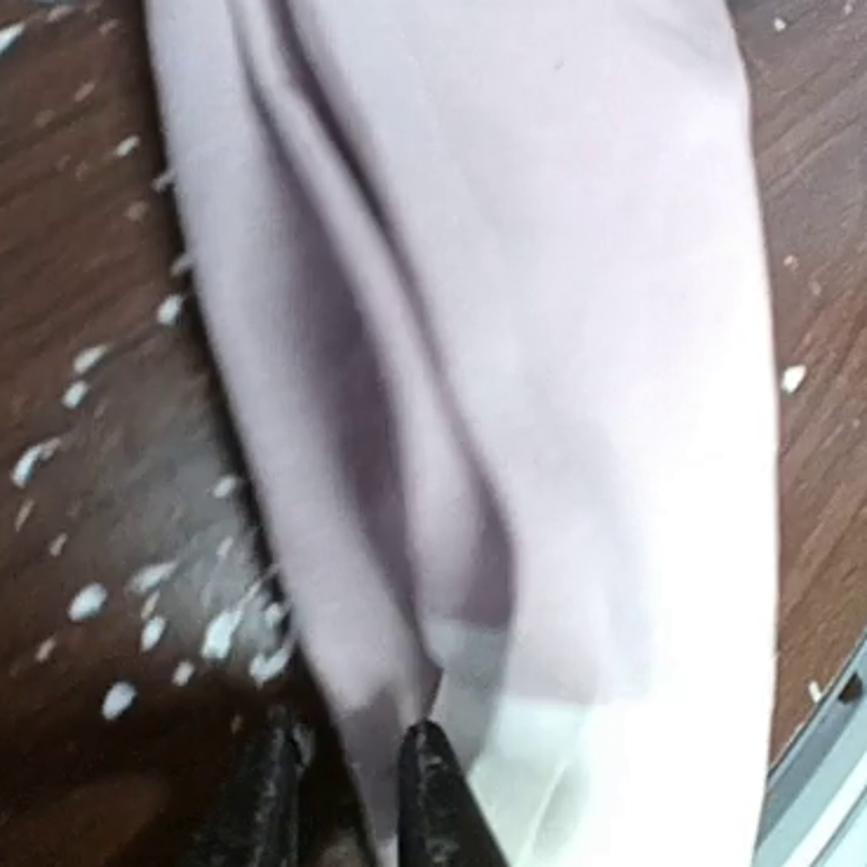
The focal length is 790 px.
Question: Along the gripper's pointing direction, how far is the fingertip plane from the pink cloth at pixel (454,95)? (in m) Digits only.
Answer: 0.041

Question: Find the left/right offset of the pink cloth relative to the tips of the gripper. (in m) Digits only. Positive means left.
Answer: -0.014

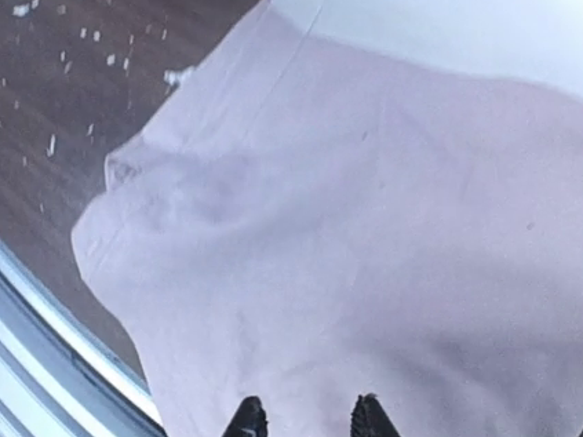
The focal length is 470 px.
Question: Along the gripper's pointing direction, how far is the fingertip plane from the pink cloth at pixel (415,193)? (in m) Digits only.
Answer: 0.063

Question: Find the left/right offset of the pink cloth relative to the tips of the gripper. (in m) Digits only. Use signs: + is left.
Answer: -0.033

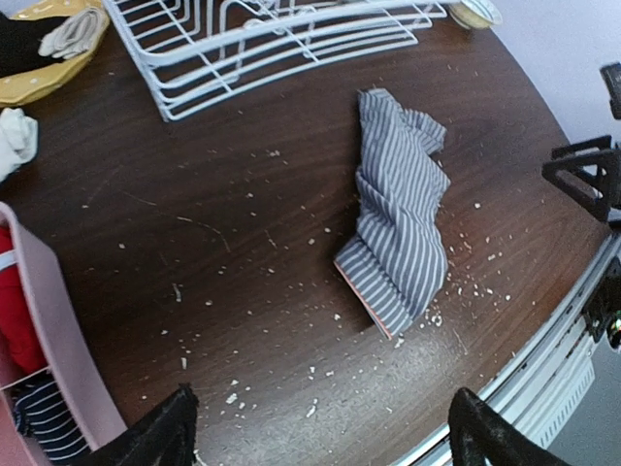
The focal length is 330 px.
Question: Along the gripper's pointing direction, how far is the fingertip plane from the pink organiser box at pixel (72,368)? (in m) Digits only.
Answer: 0.045

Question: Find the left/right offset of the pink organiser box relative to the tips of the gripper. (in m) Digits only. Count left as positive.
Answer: +0.163

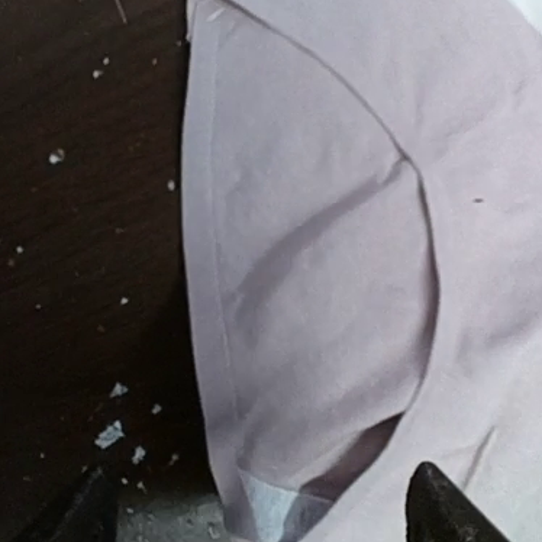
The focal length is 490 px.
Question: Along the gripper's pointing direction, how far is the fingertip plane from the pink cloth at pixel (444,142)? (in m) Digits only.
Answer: 0.088

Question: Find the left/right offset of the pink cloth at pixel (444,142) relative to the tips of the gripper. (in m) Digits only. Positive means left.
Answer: -0.059

